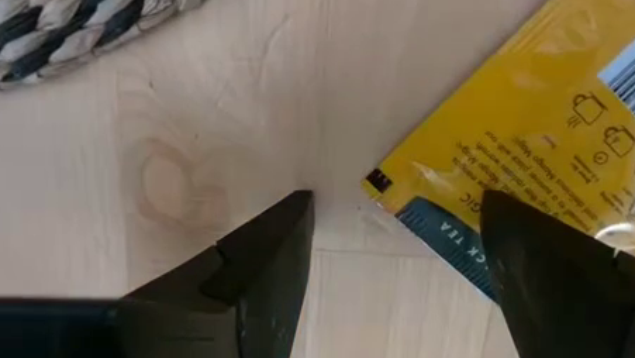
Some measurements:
Alignment to the yellow tea sachet, two components please: lateral and vertical. Answer: Right: 4.4 centimeters, up: 1.7 centimeters.
